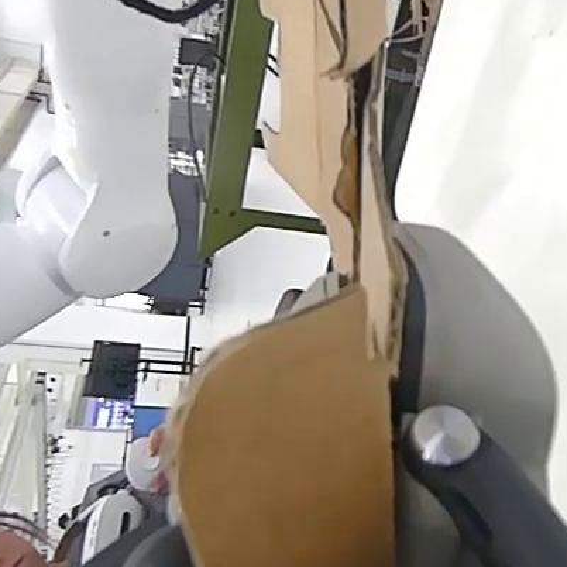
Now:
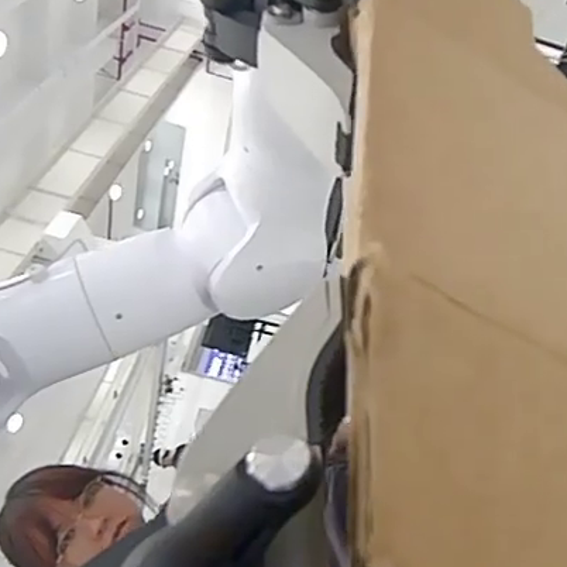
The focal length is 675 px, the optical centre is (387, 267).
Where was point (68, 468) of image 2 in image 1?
out of view
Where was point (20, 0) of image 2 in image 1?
out of view
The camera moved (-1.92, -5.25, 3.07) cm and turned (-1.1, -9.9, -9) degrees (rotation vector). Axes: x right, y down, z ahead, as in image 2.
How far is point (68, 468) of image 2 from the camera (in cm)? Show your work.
In image 1: out of view, so can't triangulate
Depth by eye ≈ 102.0 cm
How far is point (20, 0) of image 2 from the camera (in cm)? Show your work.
In image 1: out of view, so can't triangulate
Depth by eye ≈ 567.1 cm
